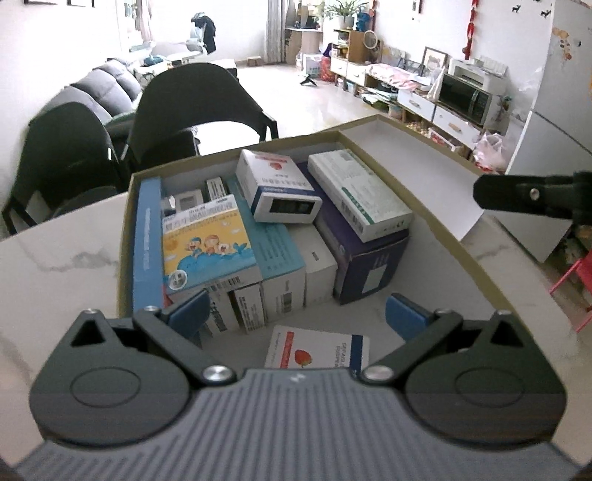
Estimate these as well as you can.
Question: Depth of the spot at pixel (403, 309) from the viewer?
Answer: That's 11.3 cm.

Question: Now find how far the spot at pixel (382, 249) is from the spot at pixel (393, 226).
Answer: Looks like 2.1 cm.

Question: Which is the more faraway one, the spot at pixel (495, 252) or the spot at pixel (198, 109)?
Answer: It's the spot at pixel (198, 109).

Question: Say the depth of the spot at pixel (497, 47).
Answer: 127.7 cm, roughly.

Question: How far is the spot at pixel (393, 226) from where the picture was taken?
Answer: Its depth is about 21.7 cm.

